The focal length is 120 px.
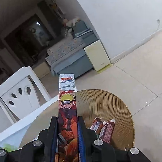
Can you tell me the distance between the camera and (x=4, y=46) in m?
4.407

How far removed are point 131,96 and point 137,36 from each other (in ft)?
4.400

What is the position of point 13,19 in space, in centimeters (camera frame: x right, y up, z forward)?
(-268.4, 265.5, 381.6)

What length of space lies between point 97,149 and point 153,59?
73.57 inches

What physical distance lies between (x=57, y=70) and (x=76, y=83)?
41.9cm

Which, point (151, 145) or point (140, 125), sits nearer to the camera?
point (151, 145)

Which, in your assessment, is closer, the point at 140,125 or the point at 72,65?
the point at 140,125

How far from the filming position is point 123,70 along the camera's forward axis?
173.9cm

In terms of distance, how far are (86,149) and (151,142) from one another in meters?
0.991

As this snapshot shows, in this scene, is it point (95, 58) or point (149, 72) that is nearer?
point (149, 72)

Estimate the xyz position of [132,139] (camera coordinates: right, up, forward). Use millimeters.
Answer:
(79, -83, 147)

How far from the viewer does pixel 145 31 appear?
6.410 feet

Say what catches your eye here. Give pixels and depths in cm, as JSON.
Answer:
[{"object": "long Naruto pen box", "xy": [67, 107], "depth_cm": 12.7}]

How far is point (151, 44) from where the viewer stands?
6.082 ft

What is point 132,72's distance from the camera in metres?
1.577

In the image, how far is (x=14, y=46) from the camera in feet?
15.374

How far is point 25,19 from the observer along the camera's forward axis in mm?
4331

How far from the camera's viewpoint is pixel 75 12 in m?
2.000
